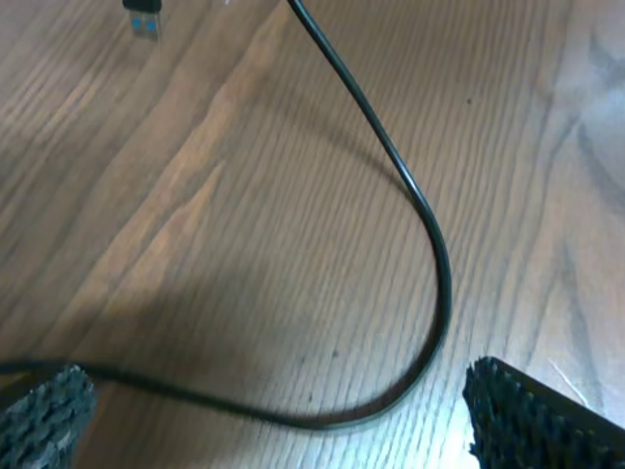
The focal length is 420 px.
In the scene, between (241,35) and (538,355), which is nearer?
(538,355)

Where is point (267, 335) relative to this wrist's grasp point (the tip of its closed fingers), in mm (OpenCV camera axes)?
(-12, 12, 95)

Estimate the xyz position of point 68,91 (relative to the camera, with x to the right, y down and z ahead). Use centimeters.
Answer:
(-12.9, -7.5, 21.1)

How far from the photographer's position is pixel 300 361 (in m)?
0.188

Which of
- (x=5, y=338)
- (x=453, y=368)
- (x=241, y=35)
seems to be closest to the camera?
(x=5, y=338)

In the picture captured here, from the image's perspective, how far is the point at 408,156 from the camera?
23.7cm

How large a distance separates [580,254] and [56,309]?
0.261 meters

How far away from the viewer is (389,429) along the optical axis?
7.33 inches

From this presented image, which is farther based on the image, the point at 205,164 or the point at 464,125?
the point at 464,125

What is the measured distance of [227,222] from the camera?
0.204m

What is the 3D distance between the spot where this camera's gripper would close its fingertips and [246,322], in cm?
9.7

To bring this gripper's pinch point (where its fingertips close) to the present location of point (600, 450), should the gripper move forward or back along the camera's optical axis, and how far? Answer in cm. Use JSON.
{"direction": "back", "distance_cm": 3.3}

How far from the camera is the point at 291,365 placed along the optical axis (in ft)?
0.613

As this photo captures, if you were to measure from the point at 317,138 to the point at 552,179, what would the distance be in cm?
13.6

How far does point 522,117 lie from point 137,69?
225mm

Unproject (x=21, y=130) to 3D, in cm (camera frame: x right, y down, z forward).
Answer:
(-14.6, -5.2, 19.9)

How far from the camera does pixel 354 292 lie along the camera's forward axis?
0.204 m

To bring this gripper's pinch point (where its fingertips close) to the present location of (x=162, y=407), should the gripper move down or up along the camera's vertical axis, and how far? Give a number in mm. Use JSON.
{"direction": "down", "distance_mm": 38}

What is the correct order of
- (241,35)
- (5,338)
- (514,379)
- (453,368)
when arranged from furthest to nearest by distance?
(241,35)
(453,368)
(5,338)
(514,379)

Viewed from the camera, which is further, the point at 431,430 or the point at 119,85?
the point at 119,85

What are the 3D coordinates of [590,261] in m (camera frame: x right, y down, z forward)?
(0.147, 0.014, 0.235)

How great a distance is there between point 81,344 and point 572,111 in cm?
30.2

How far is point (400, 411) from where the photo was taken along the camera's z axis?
190 mm

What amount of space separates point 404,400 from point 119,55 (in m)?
0.230

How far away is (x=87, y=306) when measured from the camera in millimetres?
178

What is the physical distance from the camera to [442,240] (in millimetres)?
219

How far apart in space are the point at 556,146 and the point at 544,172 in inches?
0.84
